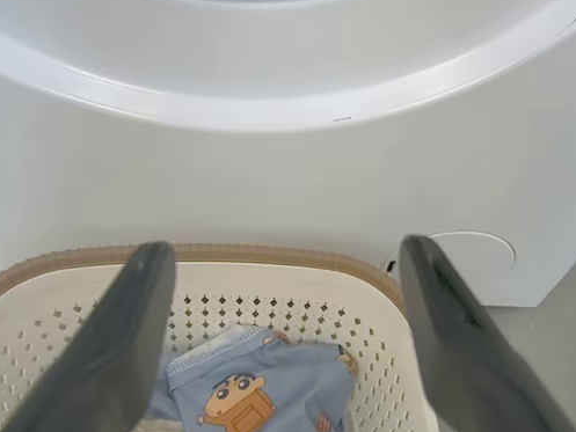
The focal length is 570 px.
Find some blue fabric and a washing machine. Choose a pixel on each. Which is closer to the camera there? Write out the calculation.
Blue fabric: pixel (261, 389), depth ≈ 39.7 cm
Washing machine: pixel (34, 56), depth ≈ 30.2 cm
Compare the depths: 30.2 < 39.7
Closer: washing machine
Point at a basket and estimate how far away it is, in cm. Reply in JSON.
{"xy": [312, 293], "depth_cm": 39.6}
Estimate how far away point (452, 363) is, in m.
0.07
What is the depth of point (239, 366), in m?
0.41
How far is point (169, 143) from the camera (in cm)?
33.7
